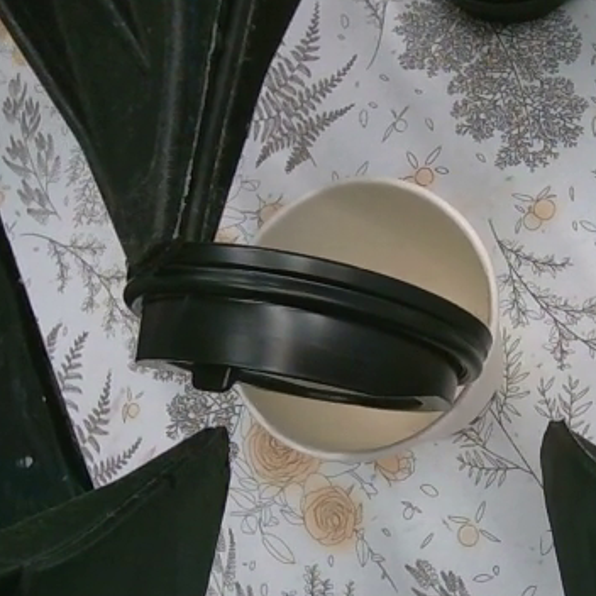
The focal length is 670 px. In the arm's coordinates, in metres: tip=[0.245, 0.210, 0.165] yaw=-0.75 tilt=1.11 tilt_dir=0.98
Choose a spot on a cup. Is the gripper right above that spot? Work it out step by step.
Cup: at (388, 227)
Where the gripper would land: (490, 472)
Gap right in the image ≈ -0.019 m
Gap up in the image ≈ 0.081 m
Image right, in the arm's axes = (cos(yaw), sin(yaw)) = (cos(-0.75), sin(-0.75)) = (0.732, -0.682)
Image up, in the arm's axes = (-sin(yaw), cos(yaw)) = (0.682, 0.732)
Move = gap right × image right + gap up × image up = -0.019 × (0.732, -0.682) + 0.081 × (0.682, 0.732) = (0.041, 0.072) m
Target = tip + move = (0.245, 0.210) + (0.041, 0.072) = (0.286, 0.282) m
Distance to move = √(0.041² + 0.072²) = 0.083 m
Lined up (within 0.02 m)? 0.083 ≥ 0.02, so no
